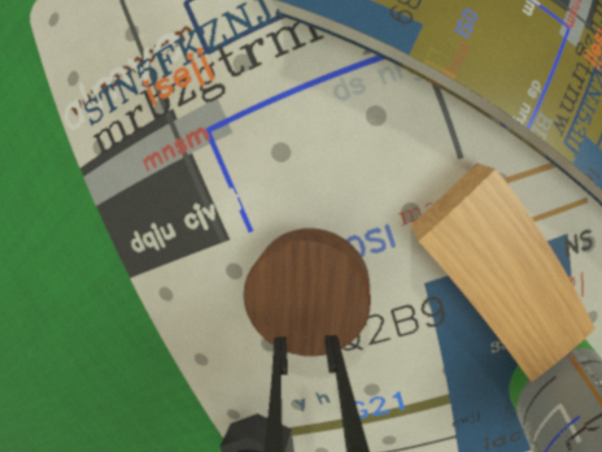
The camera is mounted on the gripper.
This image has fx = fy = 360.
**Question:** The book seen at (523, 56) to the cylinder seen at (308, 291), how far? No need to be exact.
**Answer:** 12 centimetres

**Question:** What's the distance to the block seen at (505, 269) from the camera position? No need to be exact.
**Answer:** 13 centimetres

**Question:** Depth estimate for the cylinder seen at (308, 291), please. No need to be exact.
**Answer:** 14 centimetres

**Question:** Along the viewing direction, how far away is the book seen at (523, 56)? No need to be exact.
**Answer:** 10 centimetres

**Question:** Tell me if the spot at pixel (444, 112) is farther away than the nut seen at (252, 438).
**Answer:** no

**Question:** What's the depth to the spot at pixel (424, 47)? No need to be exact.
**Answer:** 11 centimetres

